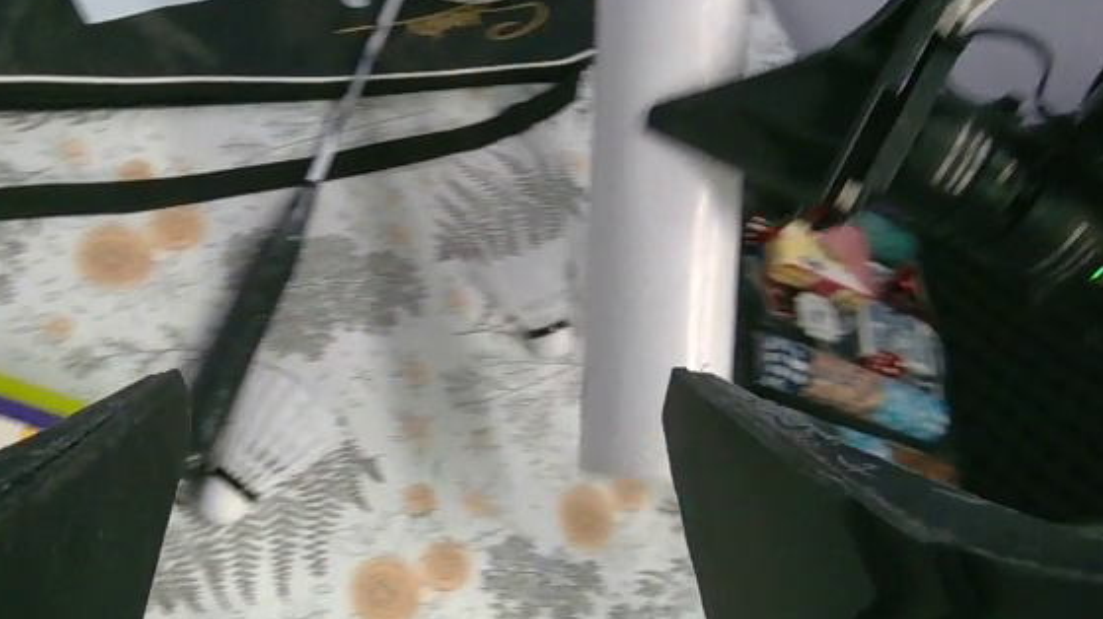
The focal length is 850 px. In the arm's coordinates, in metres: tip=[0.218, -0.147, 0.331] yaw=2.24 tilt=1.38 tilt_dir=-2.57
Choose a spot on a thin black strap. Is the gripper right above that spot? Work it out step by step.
Thin black strap: pixel (54, 200)
Going straight down, the gripper lands at: (131, 600)
Error right in the picture ≈ -0.075 m
Error up in the picture ≈ 0.201 m
Picture right, in the arm's axes = (cos(yaw), sin(yaw)) = (cos(2.24), sin(2.24)) = (-0.620, 0.784)
Picture up, in the arm's axes = (-sin(yaw), cos(yaw)) = (-0.784, -0.620)
Move = error right × picture right + error up × picture up = -0.075 × (-0.620, 0.784) + 0.201 × (-0.784, -0.620) = (-0.111, -0.183) m
New position = tip + move = (0.218, -0.147) + (-0.111, -0.183) = (0.107, -0.330) m
Length of the move = √((-0.111)² + (-0.183)²) = 0.214 m
Lined up (within 0.02 m)? 0.214 ≥ 0.02, so no
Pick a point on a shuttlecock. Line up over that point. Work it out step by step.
Shuttlecock: pixel (279, 432)
Going straight down, the gripper lands at: (131, 600)
Error right in the picture ≈ 0.052 m
Error up in the picture ≈ 0.077 m
Picture right, in the arm's axes = (cos(yaw), sin(yaw)) = (cos(2.24), sin(2.24)) = (-0.620, 0.784)
Picture up, in the arm's axes = (-sin(yaw), cos(yaw)) = (-0.784, -0.620)
Move = error right × picture right + error up × picture up = 0.052 × (-0.620, 0.784) + 0.077 × (-0.784, -0.620) = (-0.093, -0.007) m
New position = tip + move = (0.218, -0.147) + (-0.093, -0.007) = (0.125, -0.154) m
Length of the move = √((-0.093)² + (-0.007)²) = 0.093 m
Lined up before moving (within 0.02 m)? 0.093 ≥ 0.02, so no
